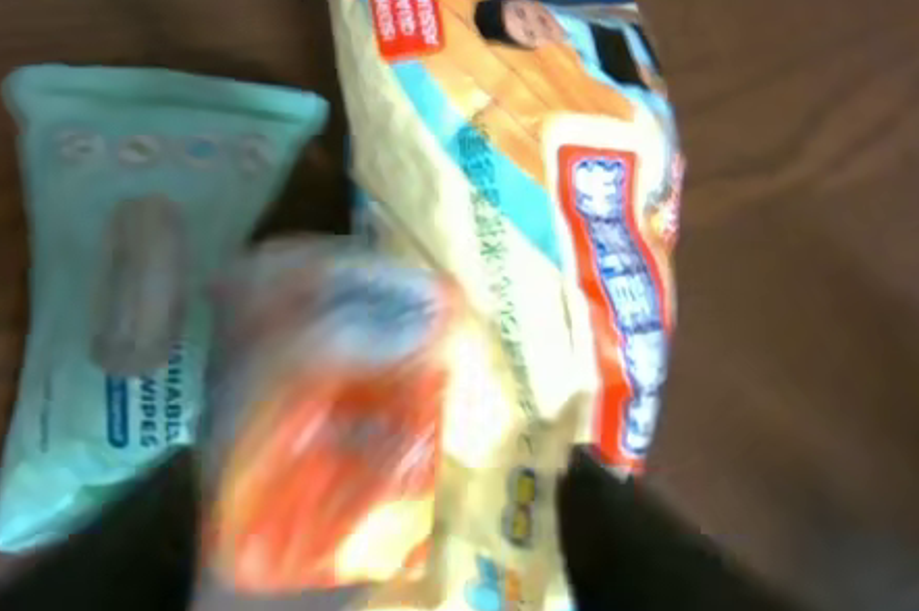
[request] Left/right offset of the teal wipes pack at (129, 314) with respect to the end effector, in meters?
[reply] left 0.056
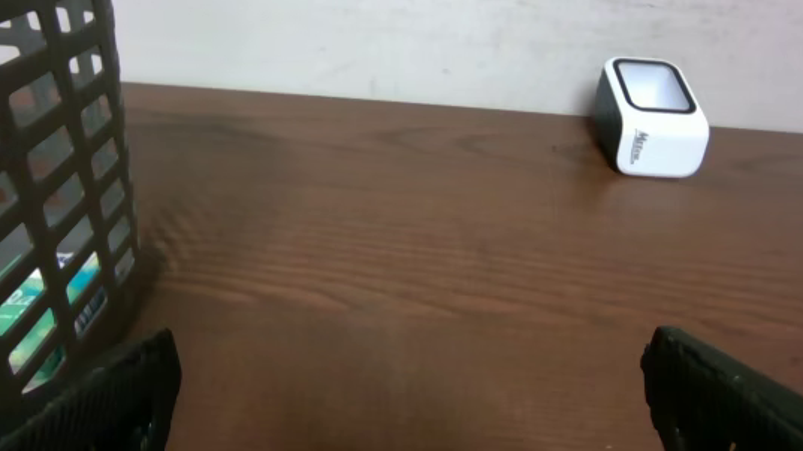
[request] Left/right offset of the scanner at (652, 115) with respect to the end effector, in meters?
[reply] right 0.233
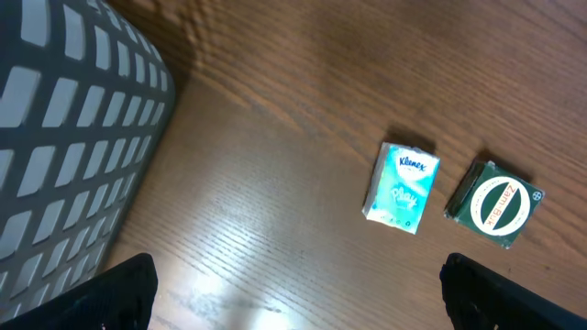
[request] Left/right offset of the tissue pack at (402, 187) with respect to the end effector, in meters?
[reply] right 0.098
